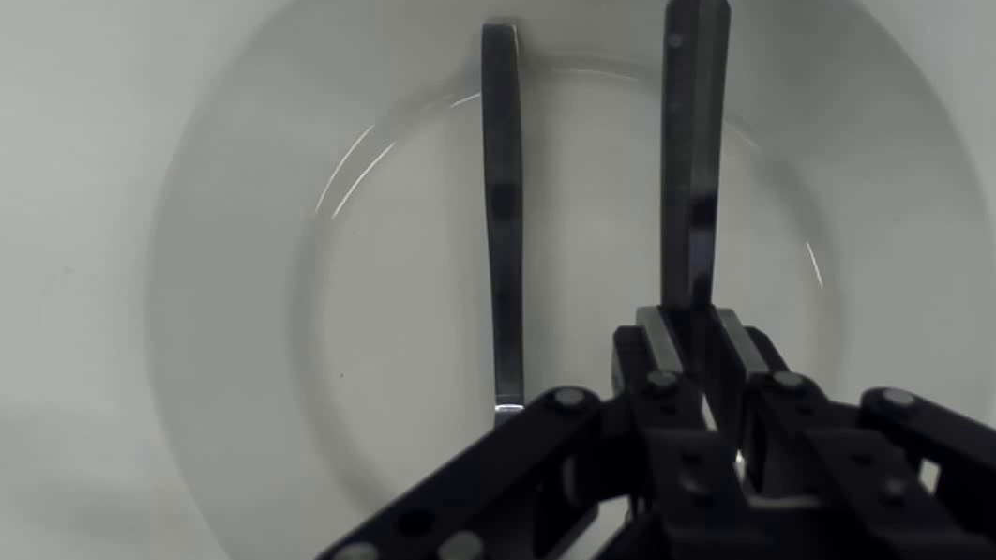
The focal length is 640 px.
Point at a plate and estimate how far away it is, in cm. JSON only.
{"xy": [322, 305], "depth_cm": 21.5}
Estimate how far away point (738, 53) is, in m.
0.191
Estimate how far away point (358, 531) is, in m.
0.086
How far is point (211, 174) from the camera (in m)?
0.196
